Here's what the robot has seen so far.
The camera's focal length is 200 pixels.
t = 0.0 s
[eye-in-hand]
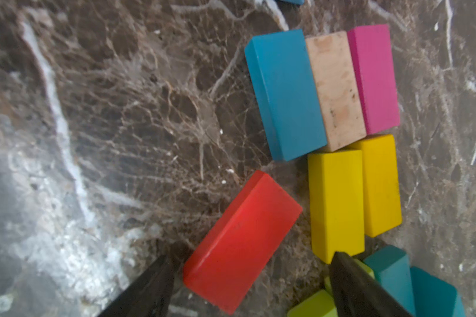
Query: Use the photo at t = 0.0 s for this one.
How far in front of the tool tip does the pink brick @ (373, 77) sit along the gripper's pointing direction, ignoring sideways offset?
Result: 6.6 cm.
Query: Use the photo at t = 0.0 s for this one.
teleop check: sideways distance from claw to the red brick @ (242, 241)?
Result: 0.6 cm to the left.
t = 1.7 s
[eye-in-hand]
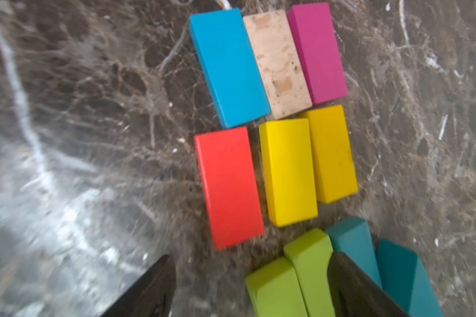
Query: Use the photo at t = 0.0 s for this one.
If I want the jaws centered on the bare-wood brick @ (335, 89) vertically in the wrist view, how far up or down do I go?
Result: 6.7 cm up.
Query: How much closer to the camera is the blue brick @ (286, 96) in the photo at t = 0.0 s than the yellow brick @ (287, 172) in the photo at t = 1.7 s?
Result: 2.2 cm.
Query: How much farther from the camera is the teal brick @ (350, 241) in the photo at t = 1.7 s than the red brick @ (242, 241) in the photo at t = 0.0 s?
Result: 4.3 cm.
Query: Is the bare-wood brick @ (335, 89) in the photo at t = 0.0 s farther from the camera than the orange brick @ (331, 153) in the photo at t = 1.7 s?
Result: No.
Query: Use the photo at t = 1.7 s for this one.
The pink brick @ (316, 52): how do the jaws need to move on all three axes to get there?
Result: 4.1 cm to the right, 8.4 cm up and 8.3 cm forward.
